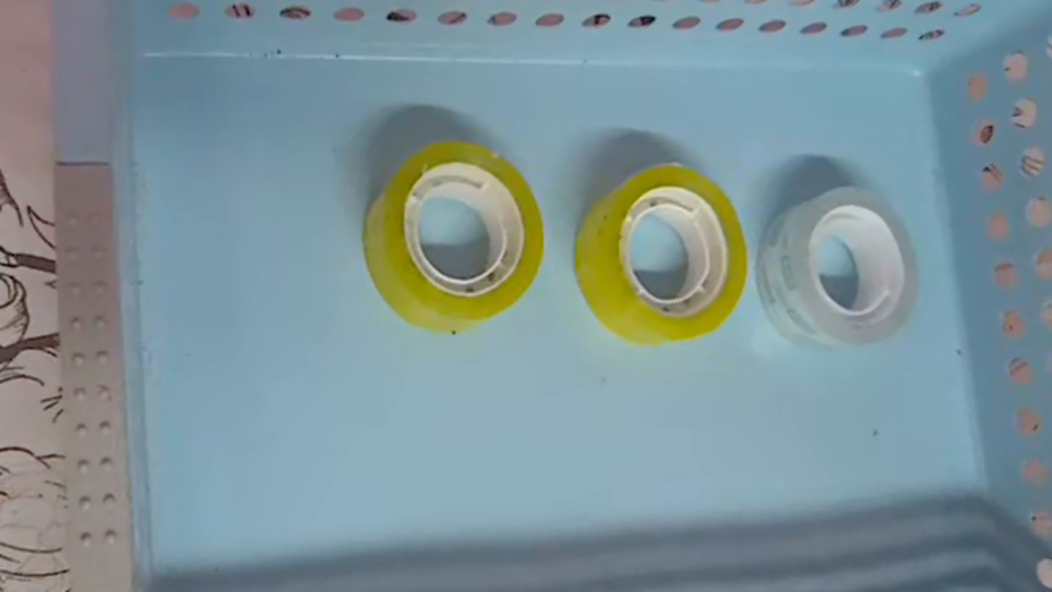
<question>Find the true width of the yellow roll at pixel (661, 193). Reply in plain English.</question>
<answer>Around 50 millimetres, I'd say.</answer>
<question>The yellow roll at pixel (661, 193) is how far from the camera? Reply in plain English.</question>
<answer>The depth is 312 millimetres.</answer>
